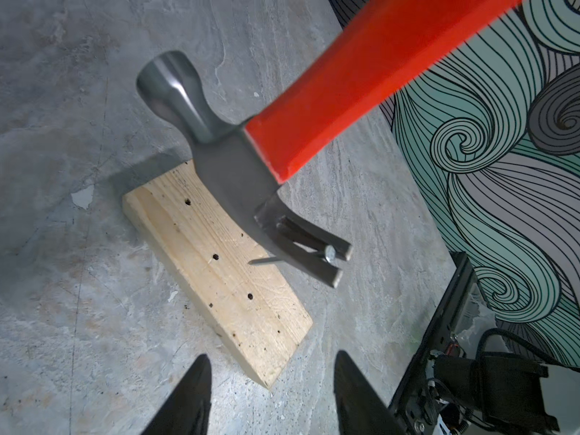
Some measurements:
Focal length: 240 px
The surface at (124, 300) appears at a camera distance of 201 mm.
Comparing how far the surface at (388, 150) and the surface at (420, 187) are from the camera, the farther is the surface at (420, 187).
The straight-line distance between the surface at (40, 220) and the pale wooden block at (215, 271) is 145 mm.
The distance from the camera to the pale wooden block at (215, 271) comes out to 214 mm.
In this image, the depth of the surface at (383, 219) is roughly 461 mm.
